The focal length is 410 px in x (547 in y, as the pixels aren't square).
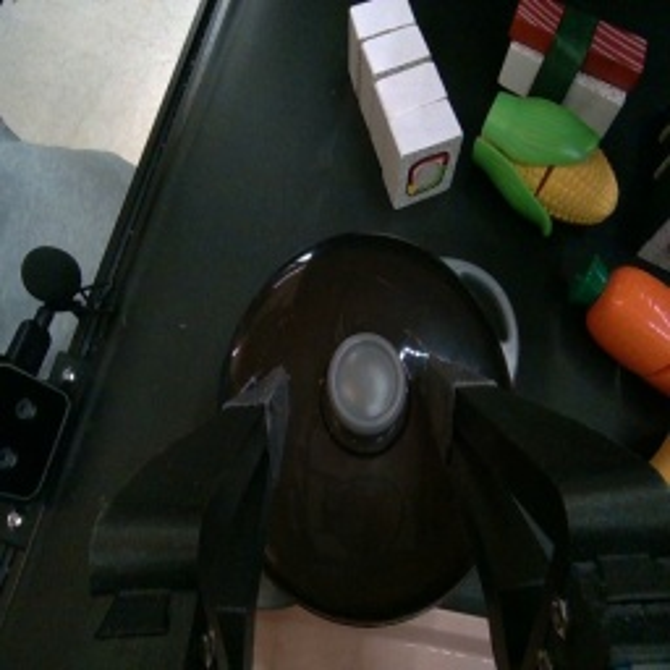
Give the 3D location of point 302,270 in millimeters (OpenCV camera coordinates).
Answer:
(-15, -23, 198)

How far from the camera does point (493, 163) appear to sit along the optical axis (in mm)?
278

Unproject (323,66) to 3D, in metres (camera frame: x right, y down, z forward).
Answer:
(-0.009, -0.167, 0.338)

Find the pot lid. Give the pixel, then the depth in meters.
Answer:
(365,409), 0.160 meters

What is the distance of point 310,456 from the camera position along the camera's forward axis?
172 mm

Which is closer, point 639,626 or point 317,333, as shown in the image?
point 639,626

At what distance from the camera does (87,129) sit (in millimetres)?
1212

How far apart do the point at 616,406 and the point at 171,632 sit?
0.270 meters

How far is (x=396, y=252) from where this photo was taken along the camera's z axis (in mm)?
201

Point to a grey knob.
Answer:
[365, 388]

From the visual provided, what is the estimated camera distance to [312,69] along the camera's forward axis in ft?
1.107

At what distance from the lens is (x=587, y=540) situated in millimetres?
70

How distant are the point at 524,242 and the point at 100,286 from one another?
0.291m

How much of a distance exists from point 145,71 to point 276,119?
1.187 m

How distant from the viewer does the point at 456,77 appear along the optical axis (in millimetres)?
330

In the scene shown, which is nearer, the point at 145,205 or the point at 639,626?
the point at 639,626

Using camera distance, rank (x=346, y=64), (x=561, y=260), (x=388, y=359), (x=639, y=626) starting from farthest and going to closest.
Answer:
(x=346, y=64) > (x=561, y=260) > (x=388, y=359) > (x=639, y=626)

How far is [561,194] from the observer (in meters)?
0.264

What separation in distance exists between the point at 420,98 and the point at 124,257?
0.722 feet
